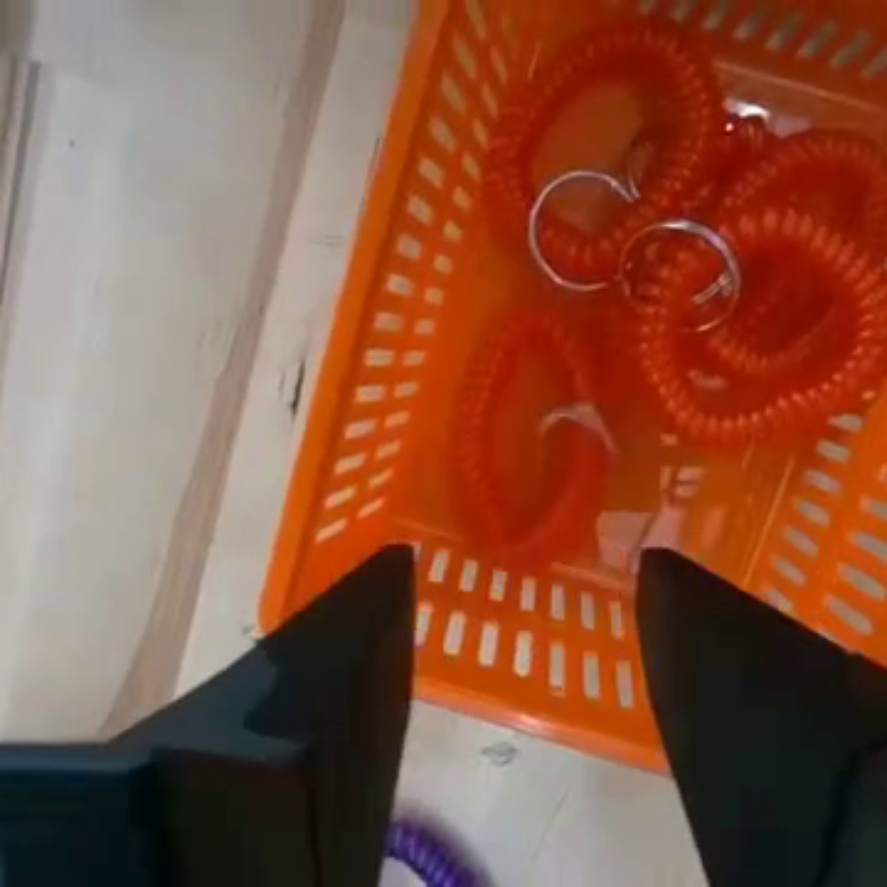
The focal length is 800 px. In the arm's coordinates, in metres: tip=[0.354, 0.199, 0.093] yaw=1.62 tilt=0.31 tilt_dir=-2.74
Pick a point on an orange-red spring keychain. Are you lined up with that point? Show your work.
Orange-red spring keychain: pixel (538, 538)
Where the gripper would land: (551, 512)
Error right in the image ≈ -0.002 m
Error up in the image ≈ -0.006 m
Image right, in the arm's axes = (cos(yaw), sin(yaw)) = (cos(1.62), sin(1.62)) = (-0.049, 0.999)
Image up, in the arm's axes = (-sin(yaw), cos(yaw)) = (-0.999, -0.049)
Move = error right * image right + error up * image up = -0.002 * (-0.049, 0.999) + (-0.006) * (-0.999, -0.049) = (0.006, -0.002) m
Goal = tip + move = (0.354, 0.199) + (0.006, -0.002) = (0.360, 0.197) m
Length of the move = sqrt(0.006^2 + (-0.002)^2) = 0.006 m
Lined up (within 0.02 m)? 0.006 < 0.02, so yes
